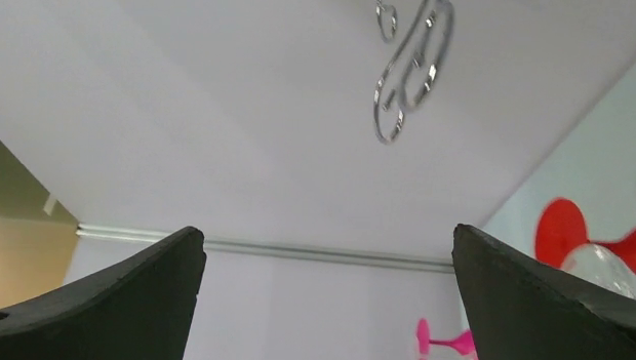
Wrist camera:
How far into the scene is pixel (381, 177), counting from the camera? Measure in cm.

81.1 centimetres

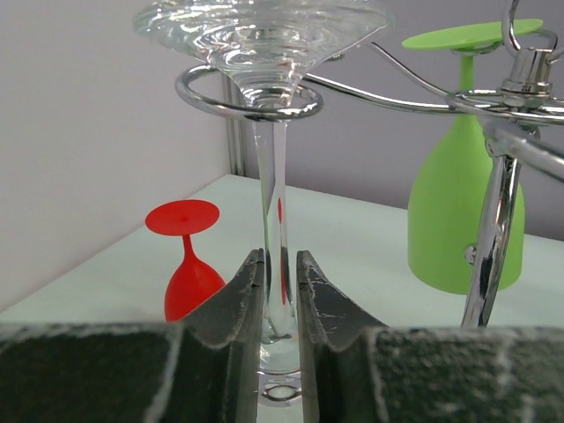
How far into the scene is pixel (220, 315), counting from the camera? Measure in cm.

8.4 centimetres

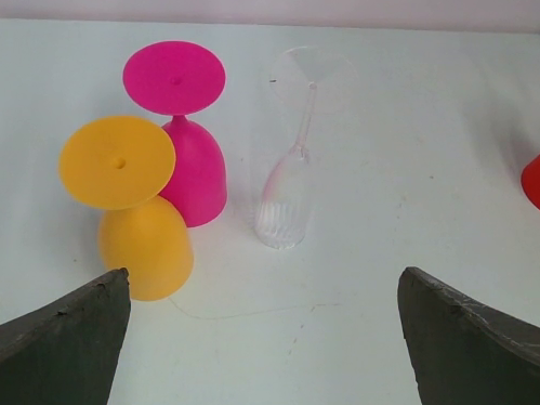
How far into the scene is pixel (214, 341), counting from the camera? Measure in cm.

41.4 centimetres

